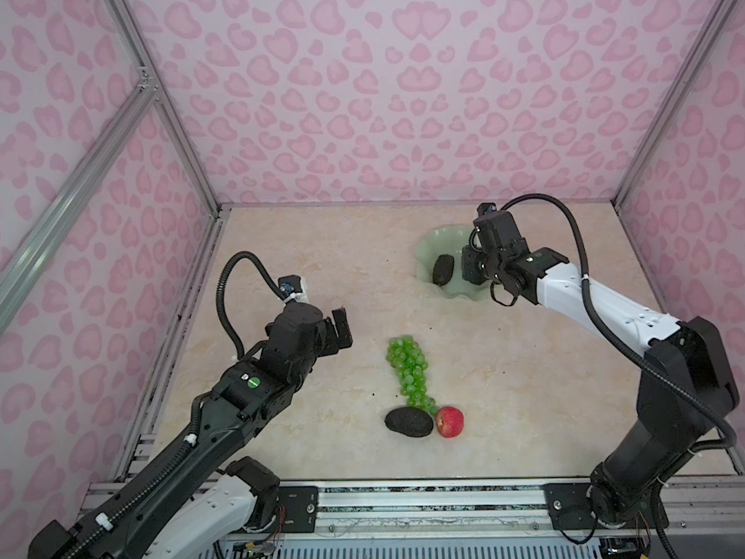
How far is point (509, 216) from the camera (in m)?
0.690
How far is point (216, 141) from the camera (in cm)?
110.0
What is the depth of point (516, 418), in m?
0.852
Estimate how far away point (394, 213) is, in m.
1.225
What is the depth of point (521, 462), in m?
0.810
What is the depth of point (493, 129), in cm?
108.1
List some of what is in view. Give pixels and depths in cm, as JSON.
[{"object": "aluminium corner post", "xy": [702, 46], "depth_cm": 89.1}]
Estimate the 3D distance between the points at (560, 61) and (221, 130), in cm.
82.9
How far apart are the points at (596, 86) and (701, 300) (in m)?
0.546
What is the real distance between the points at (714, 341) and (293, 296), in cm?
54.7
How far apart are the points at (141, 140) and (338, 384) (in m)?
0.690
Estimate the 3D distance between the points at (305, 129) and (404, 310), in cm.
52.0
